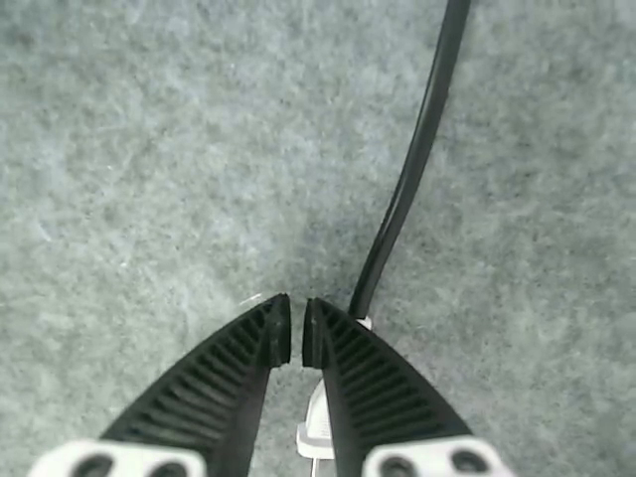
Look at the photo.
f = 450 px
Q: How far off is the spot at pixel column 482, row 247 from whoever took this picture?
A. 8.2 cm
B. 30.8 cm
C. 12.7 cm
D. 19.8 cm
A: C.
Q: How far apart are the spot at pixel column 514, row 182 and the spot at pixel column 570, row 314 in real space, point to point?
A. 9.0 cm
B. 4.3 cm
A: B.
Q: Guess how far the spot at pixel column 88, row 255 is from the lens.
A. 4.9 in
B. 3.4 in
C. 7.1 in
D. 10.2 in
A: A.
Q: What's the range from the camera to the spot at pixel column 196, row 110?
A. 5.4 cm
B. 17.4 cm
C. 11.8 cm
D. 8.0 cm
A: C.
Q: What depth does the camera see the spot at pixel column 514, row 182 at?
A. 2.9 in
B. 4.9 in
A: B.
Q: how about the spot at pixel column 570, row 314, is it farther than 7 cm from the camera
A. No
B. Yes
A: B.
